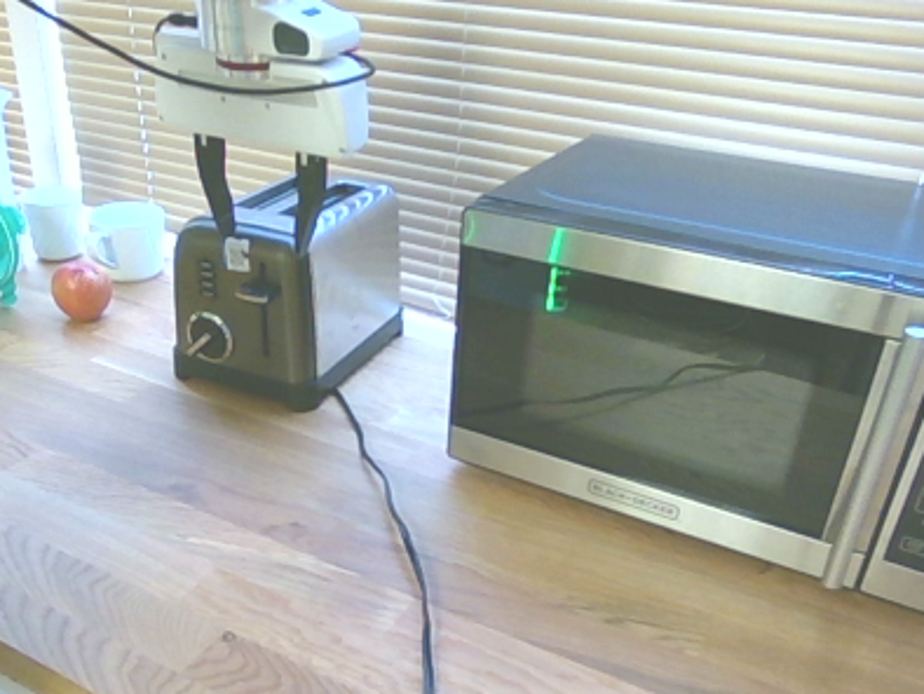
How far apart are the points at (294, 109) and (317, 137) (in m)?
0.029
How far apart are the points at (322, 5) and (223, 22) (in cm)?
7.9
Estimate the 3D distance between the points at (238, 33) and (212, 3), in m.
0.029
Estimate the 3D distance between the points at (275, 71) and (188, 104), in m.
0.102
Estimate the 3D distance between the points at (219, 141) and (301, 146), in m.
0.091
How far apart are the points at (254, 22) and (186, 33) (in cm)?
10.5
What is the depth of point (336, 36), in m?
0.703
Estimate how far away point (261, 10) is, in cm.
70.0
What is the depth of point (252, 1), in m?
0.700
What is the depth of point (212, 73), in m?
0.776
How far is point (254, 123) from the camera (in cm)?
77.5
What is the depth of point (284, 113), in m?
0.756
